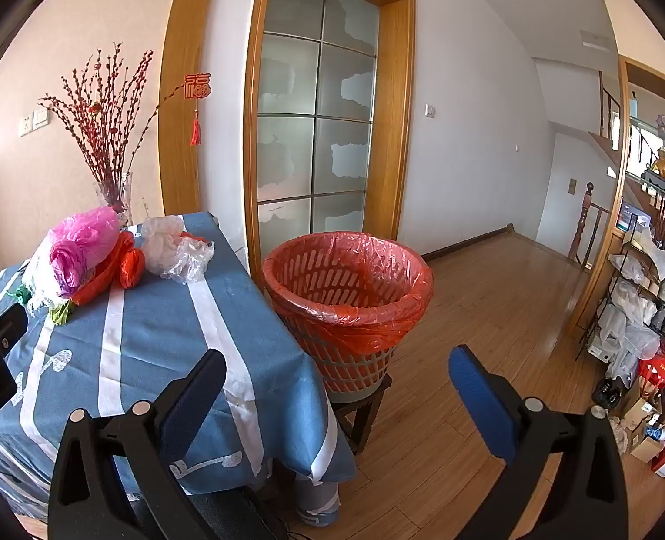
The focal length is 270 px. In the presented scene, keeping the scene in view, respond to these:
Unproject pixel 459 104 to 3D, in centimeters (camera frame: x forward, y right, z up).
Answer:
(168.0, 100.7, 133.4)

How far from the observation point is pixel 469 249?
2.583 metres

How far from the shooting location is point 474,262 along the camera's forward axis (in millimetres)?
2313

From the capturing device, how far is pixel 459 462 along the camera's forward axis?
2.407 feet

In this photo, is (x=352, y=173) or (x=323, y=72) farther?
(x=352, y=173)

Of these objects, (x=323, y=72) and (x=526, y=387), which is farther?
(x=323, y=72)

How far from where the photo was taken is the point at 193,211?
1.007 m

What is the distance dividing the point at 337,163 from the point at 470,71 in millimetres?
1527

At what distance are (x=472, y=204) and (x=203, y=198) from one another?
2.395m

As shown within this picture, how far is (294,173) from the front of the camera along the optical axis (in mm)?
1546

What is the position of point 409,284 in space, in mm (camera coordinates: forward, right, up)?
(499, 146, -27)

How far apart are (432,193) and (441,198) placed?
161 millimetres

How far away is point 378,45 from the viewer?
4.500ft

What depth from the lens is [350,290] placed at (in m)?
0.620

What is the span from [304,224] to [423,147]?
0.991 metres

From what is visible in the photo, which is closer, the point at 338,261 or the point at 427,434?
the point at 338,261

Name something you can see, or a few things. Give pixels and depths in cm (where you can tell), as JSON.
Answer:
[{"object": "wooden-framed glass door", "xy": [317, 120]}, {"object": "floor", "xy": [490, 316], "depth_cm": 156.5}, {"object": "basket", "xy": [347, 286], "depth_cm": 61.8}]

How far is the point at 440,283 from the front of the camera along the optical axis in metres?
1.927
